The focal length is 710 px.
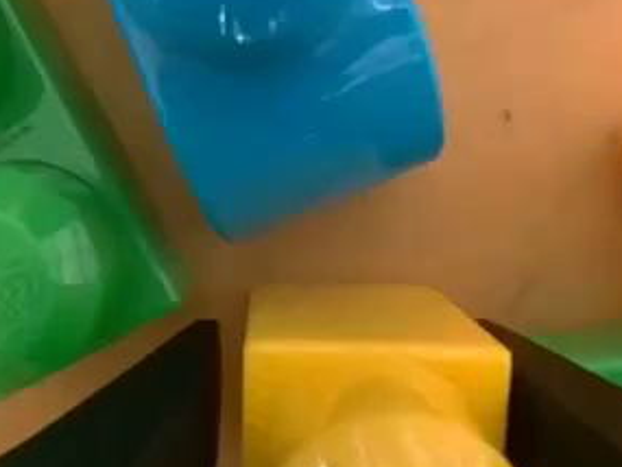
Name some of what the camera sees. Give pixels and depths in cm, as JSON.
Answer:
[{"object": "blue brick", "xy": [258, 16], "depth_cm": 6.3}, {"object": "yellow brick", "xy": [376, 402], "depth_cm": 7.2}]

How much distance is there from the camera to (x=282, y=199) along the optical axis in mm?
83

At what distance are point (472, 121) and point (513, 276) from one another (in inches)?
1.06

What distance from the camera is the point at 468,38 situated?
11.5 centimetres

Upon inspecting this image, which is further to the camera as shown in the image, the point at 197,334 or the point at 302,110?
the point at 197,334

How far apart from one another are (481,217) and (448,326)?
3.3 cm

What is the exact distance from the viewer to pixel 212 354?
0.303ft

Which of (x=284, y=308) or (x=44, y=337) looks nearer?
(x=44, y=337)

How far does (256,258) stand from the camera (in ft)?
0.382

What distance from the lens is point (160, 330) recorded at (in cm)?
11.6

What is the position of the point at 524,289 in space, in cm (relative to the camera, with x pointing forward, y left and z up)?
(12.1, -3.6, -0.9)

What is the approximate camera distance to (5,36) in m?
0.085

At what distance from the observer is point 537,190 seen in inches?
4.68

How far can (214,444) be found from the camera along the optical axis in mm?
95

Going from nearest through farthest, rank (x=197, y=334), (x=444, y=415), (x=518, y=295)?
(x=444, y=415) → (x=197, y=334) → (x=518, y=295)

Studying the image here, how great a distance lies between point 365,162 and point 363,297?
0.030 m

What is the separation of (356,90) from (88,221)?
34mm

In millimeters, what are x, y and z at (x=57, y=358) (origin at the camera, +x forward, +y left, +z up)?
(81, 30, -15)
